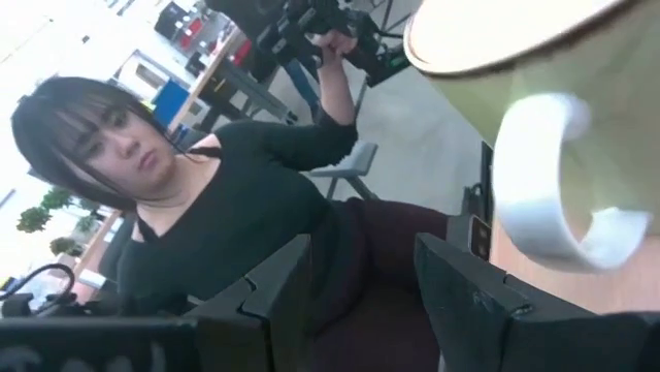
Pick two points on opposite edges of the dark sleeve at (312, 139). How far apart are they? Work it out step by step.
Physical size ~ 26.2 cm
Edges: (246, 149), (357, 134)
Size in pixels = sqrt((357 - 246)**2 + (149 - 134)**2) = 112 px
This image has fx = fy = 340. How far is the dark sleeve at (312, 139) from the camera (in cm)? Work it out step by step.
Depth = focal length * physical size / size in pixels = 340 * 26.2 / 112 = 79.5 cm
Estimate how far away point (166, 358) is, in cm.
3.6
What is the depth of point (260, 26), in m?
0.545
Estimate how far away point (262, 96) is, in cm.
315.5
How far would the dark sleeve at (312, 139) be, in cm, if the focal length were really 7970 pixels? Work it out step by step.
Depth = focal length * physical size / size in pixels = 7970 * 26.2 / 112 = 1864.4 cm
